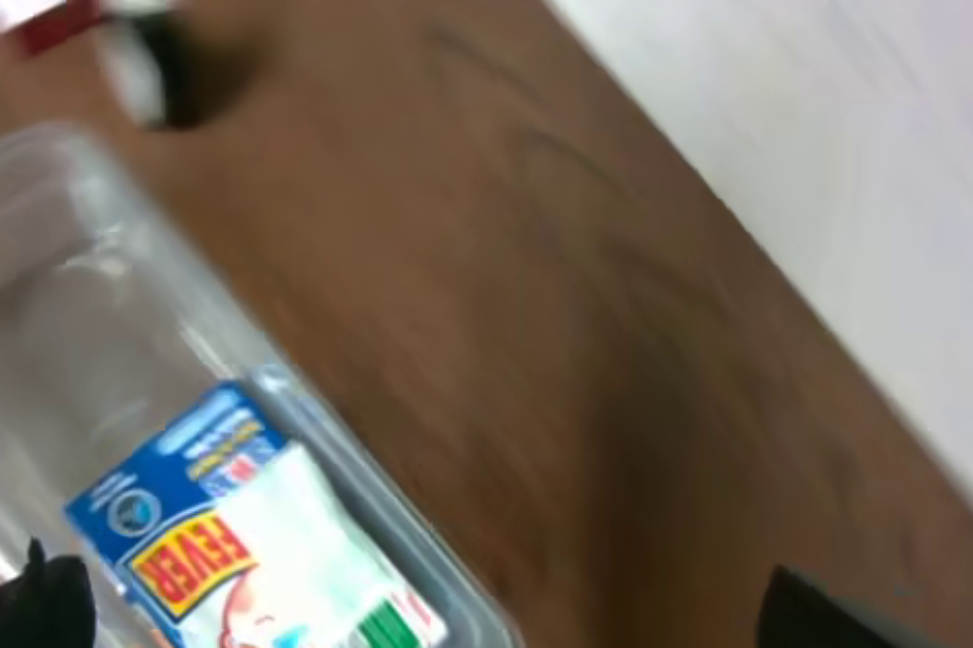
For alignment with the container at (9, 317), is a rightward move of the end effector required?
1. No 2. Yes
1. No
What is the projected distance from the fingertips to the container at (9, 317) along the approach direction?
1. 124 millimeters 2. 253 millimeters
2. 253 millimeters
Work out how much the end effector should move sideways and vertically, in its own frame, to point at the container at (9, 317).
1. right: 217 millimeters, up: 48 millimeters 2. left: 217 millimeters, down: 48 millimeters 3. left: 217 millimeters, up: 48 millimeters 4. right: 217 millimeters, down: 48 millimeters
2. left: 217 millimeters, down: 48 millimeters
